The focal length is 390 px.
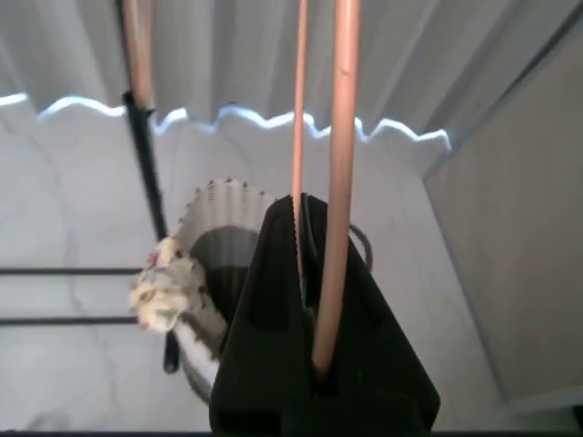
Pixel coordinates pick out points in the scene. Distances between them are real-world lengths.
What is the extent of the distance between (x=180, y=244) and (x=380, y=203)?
86.9cm

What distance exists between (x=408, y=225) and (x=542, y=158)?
0.43 meters

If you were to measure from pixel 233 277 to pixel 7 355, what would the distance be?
0.60m

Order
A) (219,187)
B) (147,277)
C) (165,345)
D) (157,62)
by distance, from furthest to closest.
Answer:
(157,62)
(165,345)
(219,187)
(147,277)

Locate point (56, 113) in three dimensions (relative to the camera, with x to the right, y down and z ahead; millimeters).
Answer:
(-819, -366, 1310)

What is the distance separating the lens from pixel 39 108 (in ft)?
4.22

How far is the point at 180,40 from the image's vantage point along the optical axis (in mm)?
1151

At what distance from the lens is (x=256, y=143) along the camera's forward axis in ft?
4.69

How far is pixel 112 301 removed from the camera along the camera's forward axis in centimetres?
105.4

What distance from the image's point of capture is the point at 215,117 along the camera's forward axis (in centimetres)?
140.3

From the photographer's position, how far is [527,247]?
1096mm

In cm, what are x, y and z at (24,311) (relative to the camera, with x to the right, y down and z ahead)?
(-71.2, 24.9, 99.5)

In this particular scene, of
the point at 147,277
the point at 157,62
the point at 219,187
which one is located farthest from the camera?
the point at 157,62

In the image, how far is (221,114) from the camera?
1.43 m

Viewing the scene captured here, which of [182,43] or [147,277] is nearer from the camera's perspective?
[147,277]

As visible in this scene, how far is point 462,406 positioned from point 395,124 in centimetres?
98.9

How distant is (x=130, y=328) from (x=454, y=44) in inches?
49.79

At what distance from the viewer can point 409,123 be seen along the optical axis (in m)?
1.53

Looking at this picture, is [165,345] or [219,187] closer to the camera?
[219,187]

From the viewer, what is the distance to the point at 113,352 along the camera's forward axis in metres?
0.99

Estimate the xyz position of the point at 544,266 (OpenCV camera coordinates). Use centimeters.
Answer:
(64.4, 12.3, 104.3)

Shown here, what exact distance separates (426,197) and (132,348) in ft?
3.60

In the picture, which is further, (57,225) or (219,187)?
(57,225)
